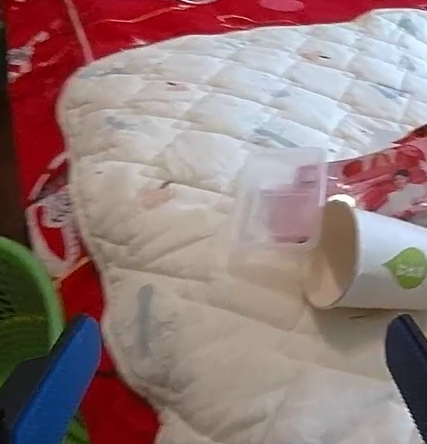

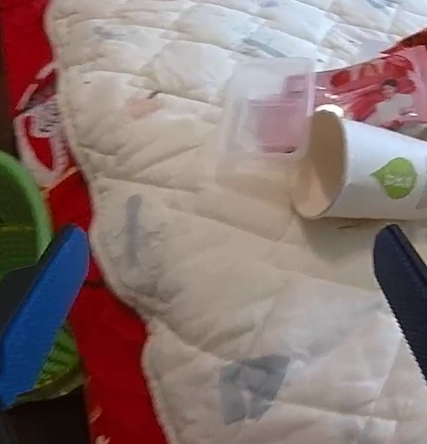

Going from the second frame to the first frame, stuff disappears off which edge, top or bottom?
bottom
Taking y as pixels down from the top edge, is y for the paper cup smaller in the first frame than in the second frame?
no
